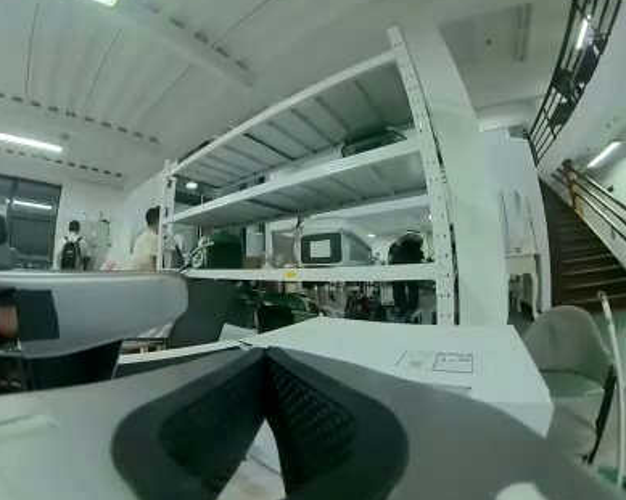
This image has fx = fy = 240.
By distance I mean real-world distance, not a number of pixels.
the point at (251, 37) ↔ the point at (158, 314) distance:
228.6 centimeters
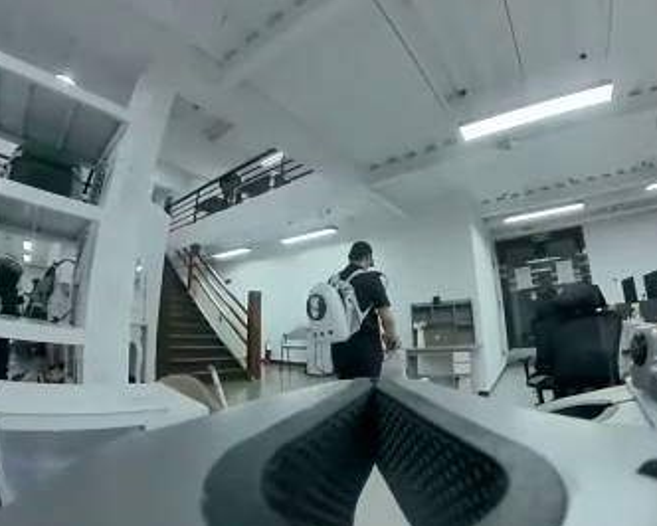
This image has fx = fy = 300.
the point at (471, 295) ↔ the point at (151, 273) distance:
394.9 centimeters
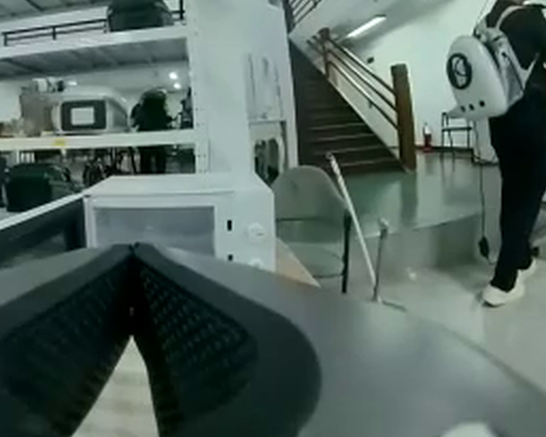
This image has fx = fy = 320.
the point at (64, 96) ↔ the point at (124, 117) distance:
30.2 centimeters
